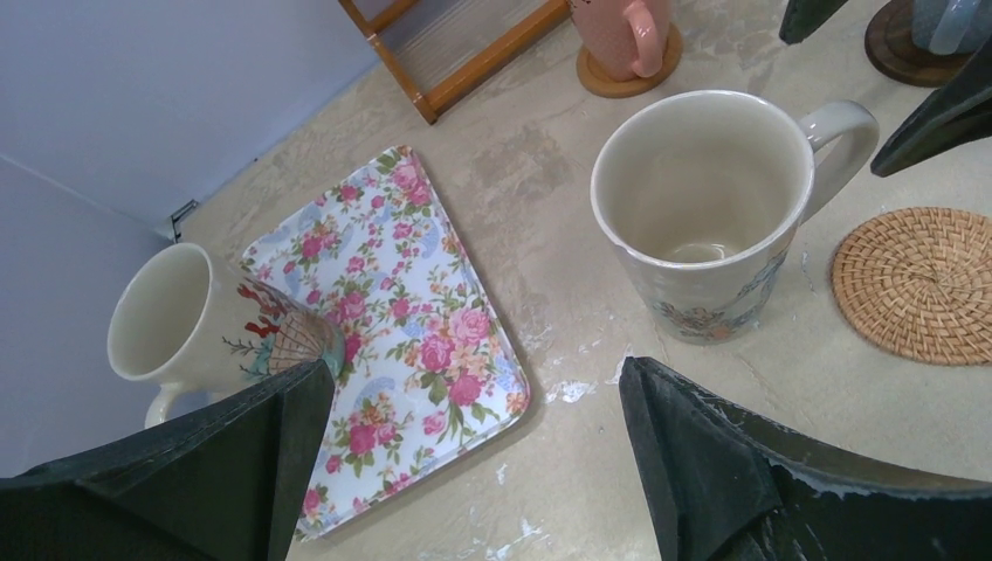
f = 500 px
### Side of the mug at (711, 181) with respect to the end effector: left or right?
right

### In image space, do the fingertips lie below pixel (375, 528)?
no

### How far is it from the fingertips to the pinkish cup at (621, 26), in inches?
12.2 inches

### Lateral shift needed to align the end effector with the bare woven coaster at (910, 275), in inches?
9.6 inches to the right

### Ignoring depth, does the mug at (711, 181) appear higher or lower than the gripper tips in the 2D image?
higher

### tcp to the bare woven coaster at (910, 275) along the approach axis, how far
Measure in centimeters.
11.8 centimeters

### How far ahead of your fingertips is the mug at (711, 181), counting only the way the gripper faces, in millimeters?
149 millimeters

